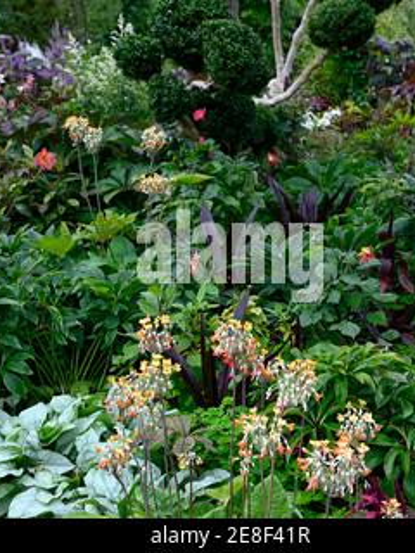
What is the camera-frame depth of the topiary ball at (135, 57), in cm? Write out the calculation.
Edge pixels: (113, 55), (162, 55)
Real size across the view ≈ 27.6 cm
Size in pixels = 162 - 113 = 49 px
Focal length ≈ 940 px
Distance from the camera = focal length × real size / size in pixels = 940 × 27.6 / 49 = 529.5 cm
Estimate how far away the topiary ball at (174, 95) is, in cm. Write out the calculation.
Edge pixels: (171, 74), (171, 122)
Real size across the view ≈ 27.2 cm
Size in pixels = 122 - 74 = 48 px
Distance from the camera = focal length × real size / size in pixels = 940 × 27.2 / 48 = 532.7 cm
